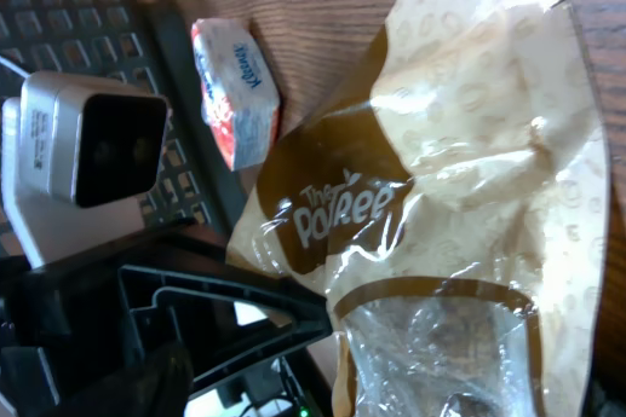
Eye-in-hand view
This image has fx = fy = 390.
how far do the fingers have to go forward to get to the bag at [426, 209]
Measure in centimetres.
0.7 centimetres
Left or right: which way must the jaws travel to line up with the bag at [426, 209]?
right
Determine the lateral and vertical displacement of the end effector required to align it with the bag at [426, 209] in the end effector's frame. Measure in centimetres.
1.4 centimetres right and 3.7 centimetres up
